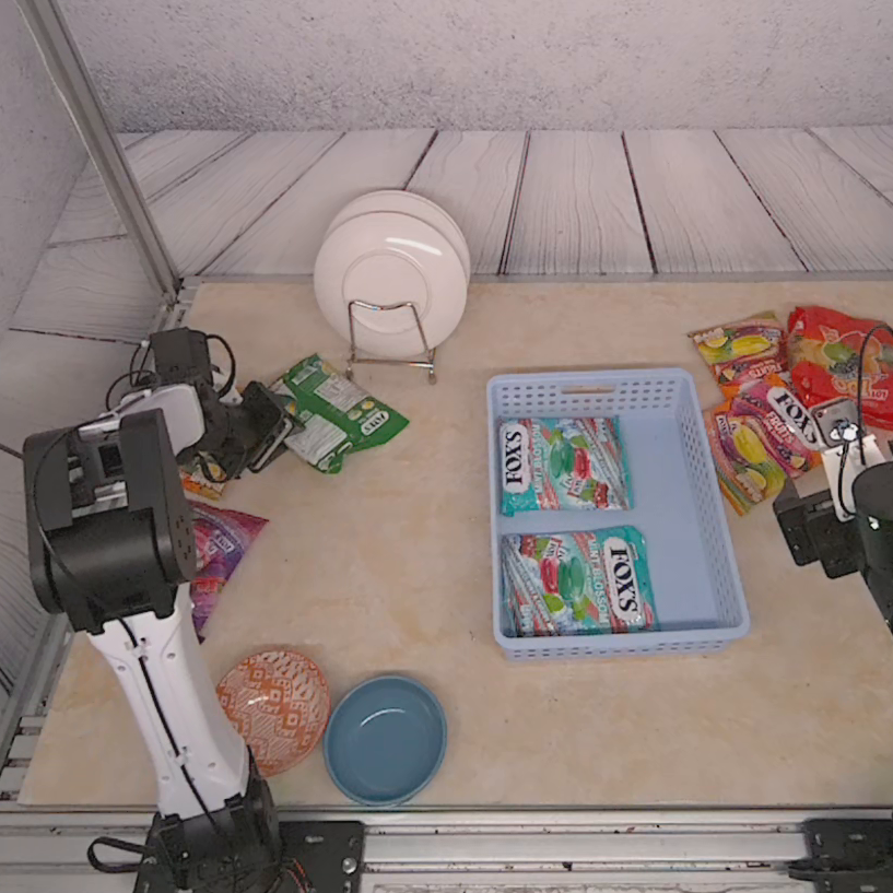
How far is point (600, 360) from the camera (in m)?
1.139
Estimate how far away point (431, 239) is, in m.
1.023
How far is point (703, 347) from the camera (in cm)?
113.9
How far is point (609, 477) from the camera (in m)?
0.999
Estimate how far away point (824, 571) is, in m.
0.671
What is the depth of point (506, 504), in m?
0.971
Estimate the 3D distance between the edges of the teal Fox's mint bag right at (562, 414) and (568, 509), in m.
0.123
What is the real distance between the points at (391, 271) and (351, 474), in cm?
26.0
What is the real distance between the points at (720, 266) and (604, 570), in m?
0.551
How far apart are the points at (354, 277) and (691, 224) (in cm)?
49.3
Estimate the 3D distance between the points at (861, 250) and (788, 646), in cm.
62.8
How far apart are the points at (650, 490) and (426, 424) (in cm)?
29.8
